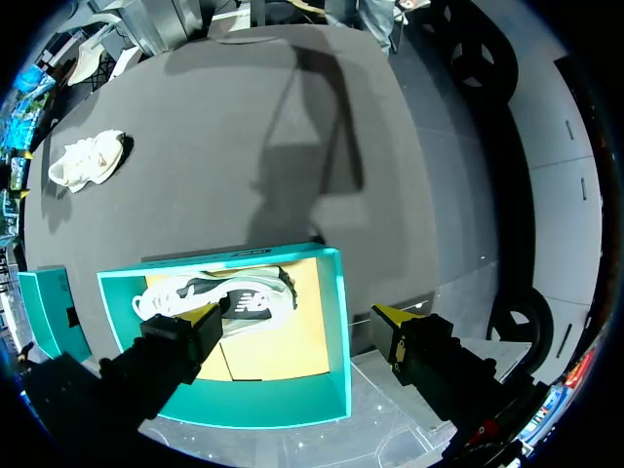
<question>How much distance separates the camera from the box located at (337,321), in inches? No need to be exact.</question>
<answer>10 inches</answer>
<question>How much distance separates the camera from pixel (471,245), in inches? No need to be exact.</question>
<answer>52 inches</answer>
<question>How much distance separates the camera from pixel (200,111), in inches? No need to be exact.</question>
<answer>14 inches</answer>
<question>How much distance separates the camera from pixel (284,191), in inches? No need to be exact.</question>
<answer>14 inches</answer>
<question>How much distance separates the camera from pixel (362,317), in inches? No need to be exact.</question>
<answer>15 inches</answer>
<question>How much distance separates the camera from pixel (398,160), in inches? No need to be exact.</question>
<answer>16 inches</answer>
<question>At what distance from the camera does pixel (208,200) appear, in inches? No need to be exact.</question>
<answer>14 inches</answer>
